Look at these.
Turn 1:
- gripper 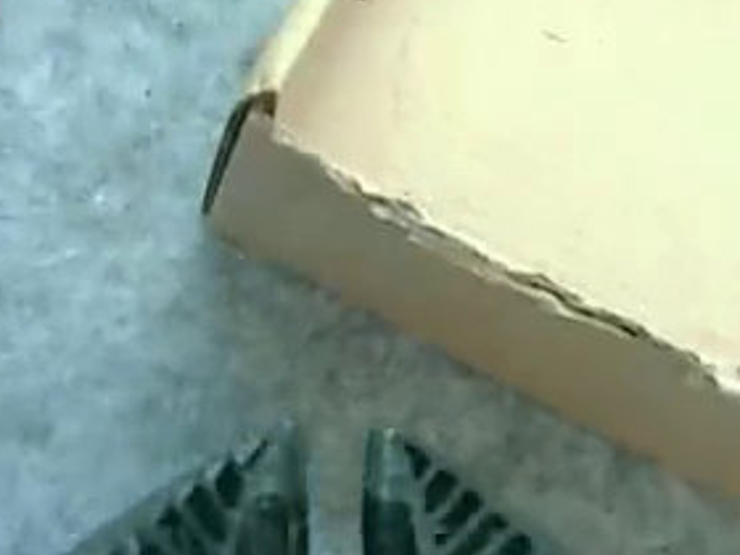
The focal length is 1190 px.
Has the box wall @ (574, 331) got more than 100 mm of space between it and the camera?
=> yes
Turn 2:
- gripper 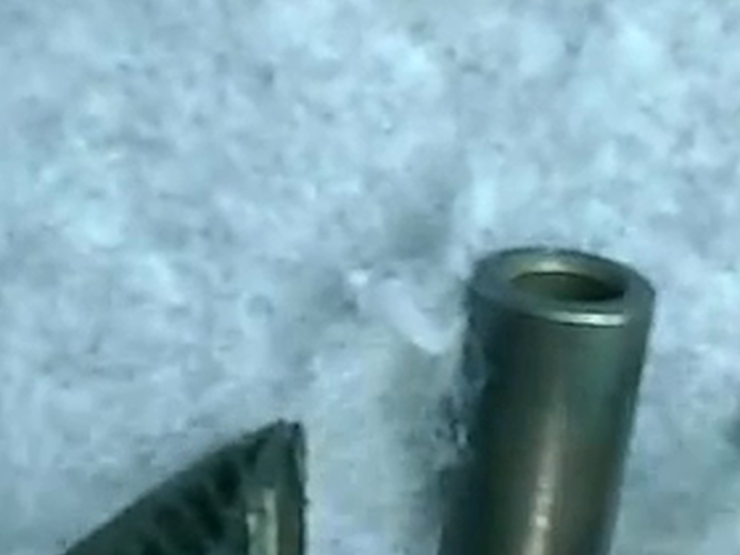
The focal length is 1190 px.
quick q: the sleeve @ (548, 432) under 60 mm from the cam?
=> no
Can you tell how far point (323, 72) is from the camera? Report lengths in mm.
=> approx. 115 mm
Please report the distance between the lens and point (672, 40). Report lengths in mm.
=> approx. 115 mm
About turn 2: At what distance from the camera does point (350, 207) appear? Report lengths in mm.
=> approx. 120 mm
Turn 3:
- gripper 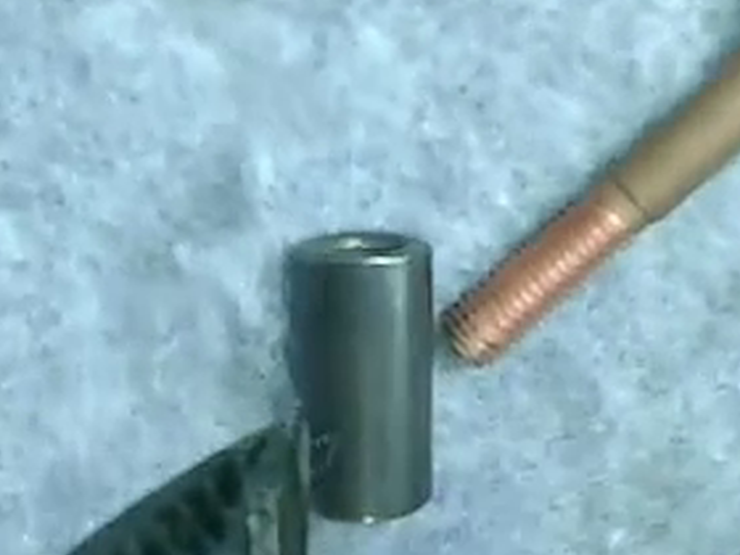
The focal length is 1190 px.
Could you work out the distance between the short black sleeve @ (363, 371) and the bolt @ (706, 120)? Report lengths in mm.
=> approx. 54 mm
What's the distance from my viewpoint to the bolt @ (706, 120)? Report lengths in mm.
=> approx. 150 mm
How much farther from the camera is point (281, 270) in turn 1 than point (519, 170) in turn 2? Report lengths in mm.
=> 74 mm
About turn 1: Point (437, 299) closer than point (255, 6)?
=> yes
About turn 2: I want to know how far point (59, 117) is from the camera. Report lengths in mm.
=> approx. 116 mm
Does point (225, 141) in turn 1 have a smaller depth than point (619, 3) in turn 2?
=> no
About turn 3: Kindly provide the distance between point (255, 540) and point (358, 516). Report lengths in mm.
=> approx. 41 mm
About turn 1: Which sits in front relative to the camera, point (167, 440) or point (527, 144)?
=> point (167, 440)
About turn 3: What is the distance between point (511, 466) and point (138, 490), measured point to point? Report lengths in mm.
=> approx. 51 mm
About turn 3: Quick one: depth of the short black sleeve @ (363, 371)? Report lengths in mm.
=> approx. 147 mm
